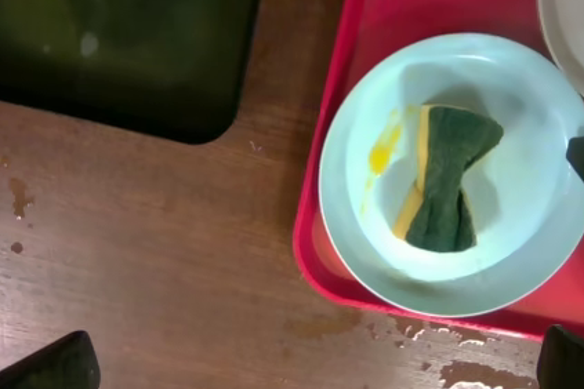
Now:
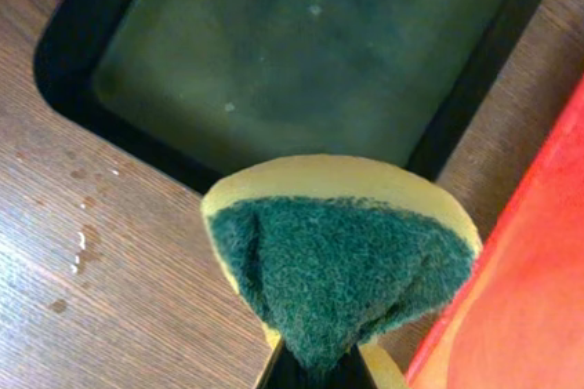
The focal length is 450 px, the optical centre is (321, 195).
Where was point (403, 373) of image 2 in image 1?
hidden
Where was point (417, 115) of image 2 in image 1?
[243, 0]
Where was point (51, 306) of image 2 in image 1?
[11, 250]
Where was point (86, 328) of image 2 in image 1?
[45, 259]
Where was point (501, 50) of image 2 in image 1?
out of view
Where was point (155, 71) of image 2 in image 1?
[14, 34]
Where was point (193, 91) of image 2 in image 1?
[52, 41]
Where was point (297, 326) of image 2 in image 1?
moved
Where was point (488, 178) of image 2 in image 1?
[321, 36]
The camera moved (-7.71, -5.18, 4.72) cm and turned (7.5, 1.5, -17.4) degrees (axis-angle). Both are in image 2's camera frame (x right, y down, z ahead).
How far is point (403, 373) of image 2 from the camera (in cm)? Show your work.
In image 1: hidden, so can't triangulate
Estimated depth ~ 25.6 cm
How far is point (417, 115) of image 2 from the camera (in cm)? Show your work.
In image 1: (243, 0)
Lens distortion: small
Without the rotation = (243, 0) rotated by (-7.5, -1.5, 17.4) degrees = (286, 50)
Shift in x = 286 - 417 = -131 px
Pixels from centre = 286 - 321 = -35 px
Depth = (focal length * move right - pixels from centre * move ahead) / shift = (450 * (-7.71) - (-35) * 4.72) / (-131) = (-3469.5 - (-165.2)) / (-131) = -3304.3 / (-131) = 25.2 cm
